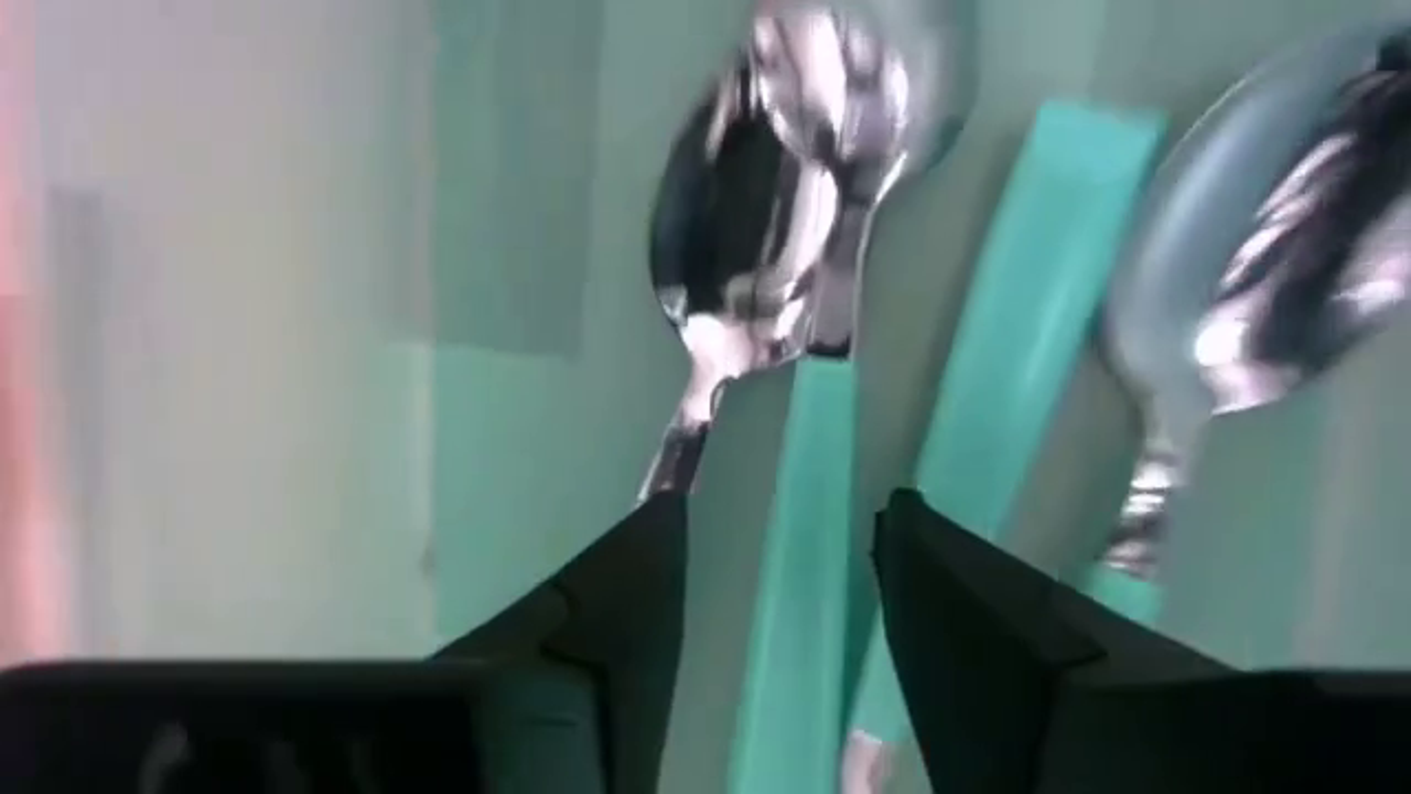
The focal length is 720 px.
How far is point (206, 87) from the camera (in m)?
0.151
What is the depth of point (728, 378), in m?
0.123
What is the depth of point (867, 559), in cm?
12.2
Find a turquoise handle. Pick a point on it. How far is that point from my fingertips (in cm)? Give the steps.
Where the fingertips would meet: at (785, 522), depth ≈ 10.9 cm
Turquoise handle: at (790, 706), depth ≈ 12.4 cm
Ahead = object depth − fingertip depth = 12.4 − 10.9 = 1.5 cm
Right of the fingertips ≈ 0.2 cm
Down from the fingertips ≈ 3.5 cm
Distance = √(ahead² + right² + down²) = √(1.5² + 0.2² + 3.5²) = 3.8 cm
